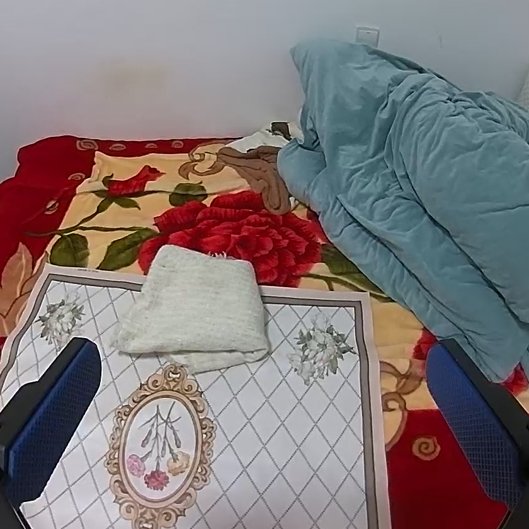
**Tell me if the fuzzy white knit garment at pixel (198, 312) would slide into a 60 centimeters opening without touching the sides. Answer yes or no.**
Yes.

**The light blue cloth at pixel (443, 189) is how far from the camera, in cm?**
~72.6 centimeters.

**Kindly provide the distance between the light blue cloth at pixel (443, 189) and the fuzzy white knit garment at pixel (198, 312). [cm]**
~54.9 centimeters.

